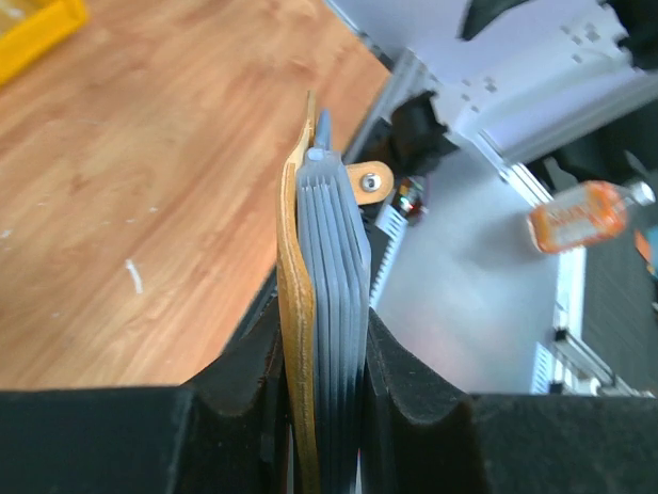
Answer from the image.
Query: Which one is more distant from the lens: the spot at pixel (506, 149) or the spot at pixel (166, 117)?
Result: the spot at pixel (506, 149)
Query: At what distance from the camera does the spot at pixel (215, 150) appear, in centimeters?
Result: about 52.9 centimeters
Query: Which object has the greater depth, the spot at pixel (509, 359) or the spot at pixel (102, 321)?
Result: the spot at pixel (509, 359)
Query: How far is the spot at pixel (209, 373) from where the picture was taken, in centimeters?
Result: about 8.8 centimeters
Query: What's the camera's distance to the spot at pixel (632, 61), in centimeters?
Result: about 44.0 centimeters
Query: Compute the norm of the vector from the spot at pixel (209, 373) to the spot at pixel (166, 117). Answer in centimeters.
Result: about 47.6 centimeters
